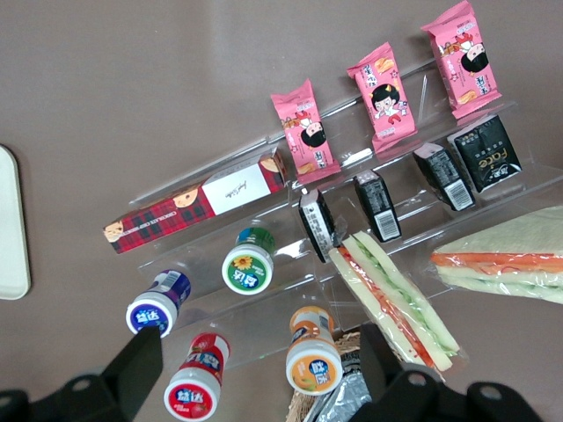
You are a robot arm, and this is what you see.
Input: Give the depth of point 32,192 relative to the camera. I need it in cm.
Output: 53.5 cm.
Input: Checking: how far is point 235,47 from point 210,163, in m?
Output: 0.167 m.
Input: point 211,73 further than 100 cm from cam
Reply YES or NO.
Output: NO.
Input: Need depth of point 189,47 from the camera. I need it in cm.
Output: 47.0 cm.
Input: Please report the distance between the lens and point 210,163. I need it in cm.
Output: 50.6 cm.
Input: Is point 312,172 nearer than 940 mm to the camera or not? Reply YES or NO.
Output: YES.
